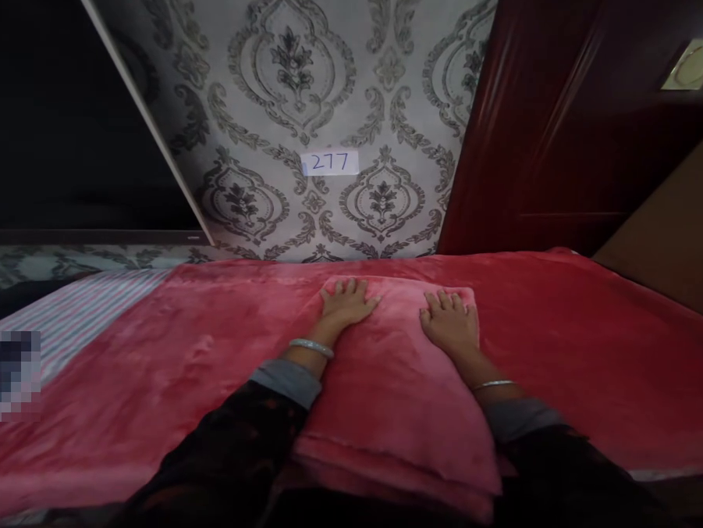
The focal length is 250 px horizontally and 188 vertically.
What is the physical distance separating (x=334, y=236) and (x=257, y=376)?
0.501 m

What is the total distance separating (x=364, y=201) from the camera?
2.104 ft

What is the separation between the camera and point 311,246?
733mm

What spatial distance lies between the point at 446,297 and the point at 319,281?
1.018 feet

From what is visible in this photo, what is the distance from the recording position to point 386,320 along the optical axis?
1.455 ft

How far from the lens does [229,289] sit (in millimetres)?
618

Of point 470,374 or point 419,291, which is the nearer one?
point 470,374

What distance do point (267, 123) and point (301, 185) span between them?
162 mm

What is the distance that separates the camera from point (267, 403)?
26.9cm

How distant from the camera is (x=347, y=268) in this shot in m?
0.688

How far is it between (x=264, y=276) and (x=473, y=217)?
23.09 inches

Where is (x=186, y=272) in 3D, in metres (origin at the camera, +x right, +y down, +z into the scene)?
(-0.441, 0.030, 0.697)

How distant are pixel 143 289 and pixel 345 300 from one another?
0.530 m

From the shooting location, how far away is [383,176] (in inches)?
23.66

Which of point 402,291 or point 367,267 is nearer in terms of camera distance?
point 402,291

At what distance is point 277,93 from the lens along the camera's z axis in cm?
48.4

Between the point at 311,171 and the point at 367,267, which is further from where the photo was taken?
the point at 367,267

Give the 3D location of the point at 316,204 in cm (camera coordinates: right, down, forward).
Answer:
(-8.9, -19.7, 64.6)

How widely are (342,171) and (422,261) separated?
377mm

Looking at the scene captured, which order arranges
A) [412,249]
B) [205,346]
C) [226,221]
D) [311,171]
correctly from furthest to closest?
1. [412,249]
2. [226,221]
3. [311,171]
4. [205,346]

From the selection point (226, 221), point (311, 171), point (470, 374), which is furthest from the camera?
point (226, 221)

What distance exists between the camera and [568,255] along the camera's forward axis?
0.715m

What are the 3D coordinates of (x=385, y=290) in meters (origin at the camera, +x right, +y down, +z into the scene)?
(0.072, 0.074, 0.522)
